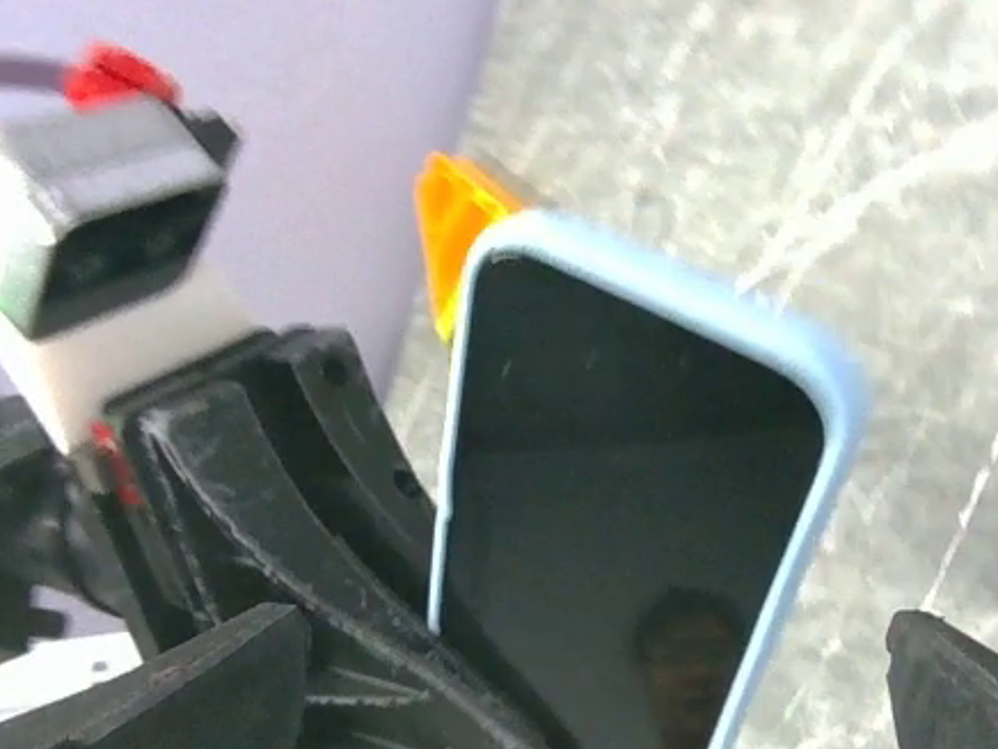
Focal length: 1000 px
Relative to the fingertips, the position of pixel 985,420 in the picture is higher.
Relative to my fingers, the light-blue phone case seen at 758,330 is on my right.
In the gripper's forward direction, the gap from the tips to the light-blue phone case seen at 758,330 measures 36 millimetres.
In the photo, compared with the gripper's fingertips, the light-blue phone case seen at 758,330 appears higher.
